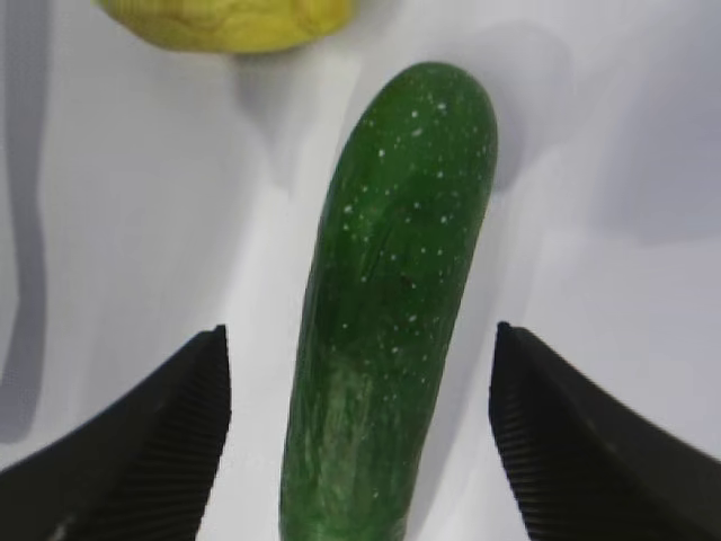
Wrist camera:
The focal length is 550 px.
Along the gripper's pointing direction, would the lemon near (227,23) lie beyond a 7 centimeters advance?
no
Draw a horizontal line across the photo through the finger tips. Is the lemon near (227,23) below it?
no
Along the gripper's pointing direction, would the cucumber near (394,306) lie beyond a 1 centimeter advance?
yes
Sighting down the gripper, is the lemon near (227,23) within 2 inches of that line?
no
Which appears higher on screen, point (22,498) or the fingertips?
the fingertips
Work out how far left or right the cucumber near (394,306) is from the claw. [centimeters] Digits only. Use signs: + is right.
1
